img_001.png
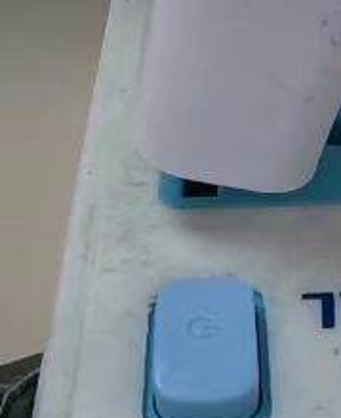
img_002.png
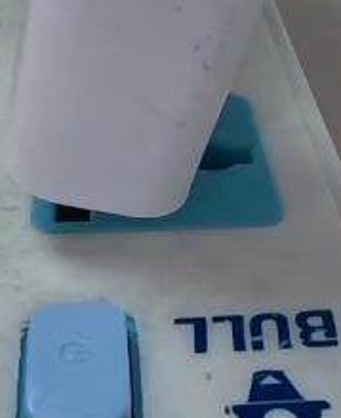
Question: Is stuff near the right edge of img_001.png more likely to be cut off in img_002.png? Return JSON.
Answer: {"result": "no"}

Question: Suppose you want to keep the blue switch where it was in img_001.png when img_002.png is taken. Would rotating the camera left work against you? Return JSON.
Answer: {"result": "no"}

